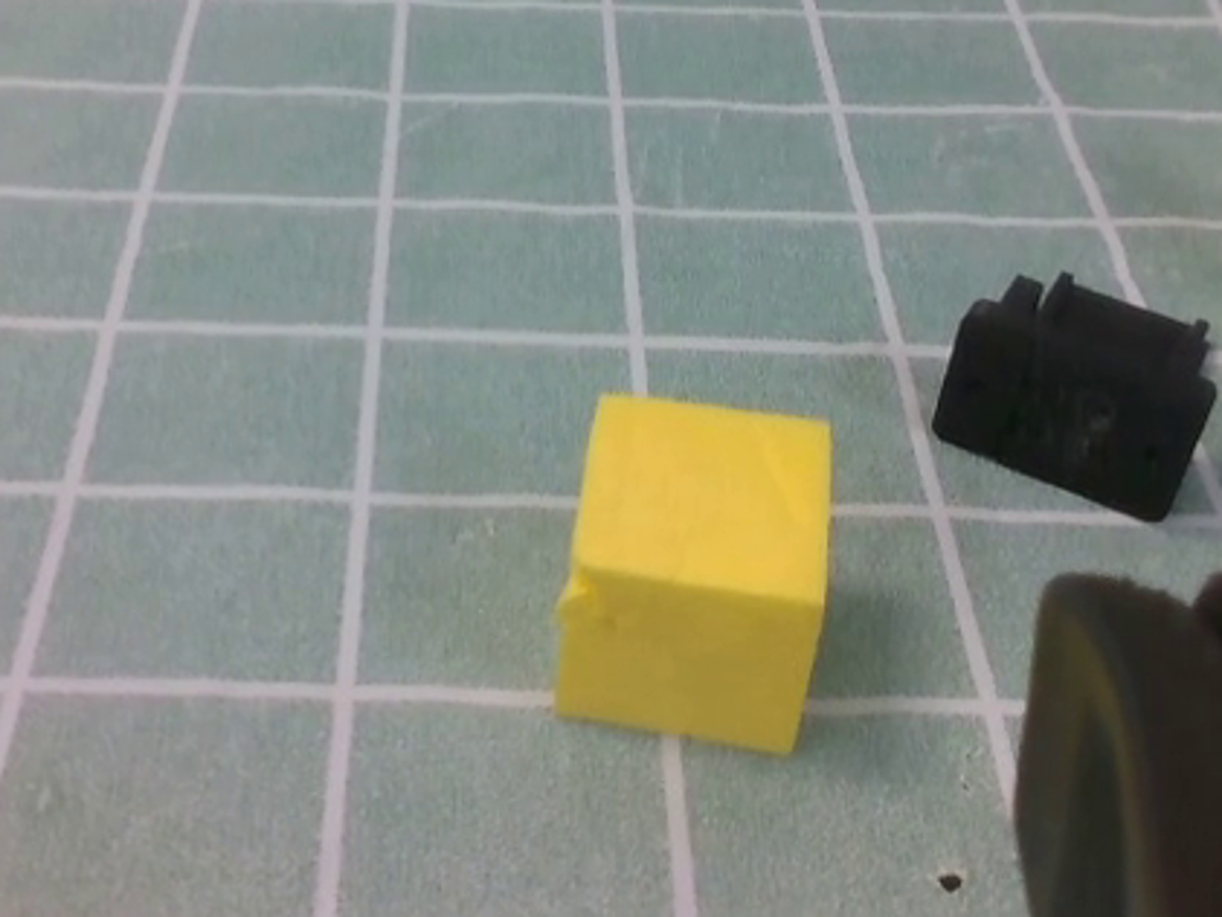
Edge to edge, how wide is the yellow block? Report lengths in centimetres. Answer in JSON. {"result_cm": 3.5}
